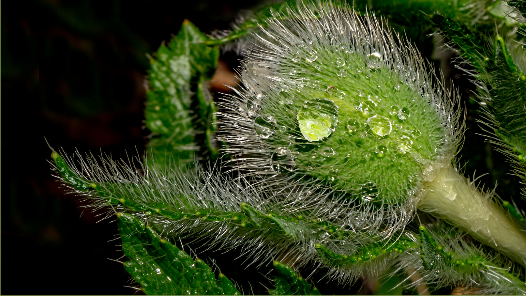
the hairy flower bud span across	0.019 m.
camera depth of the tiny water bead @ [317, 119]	0.048 m.
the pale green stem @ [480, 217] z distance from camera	0.053 m.
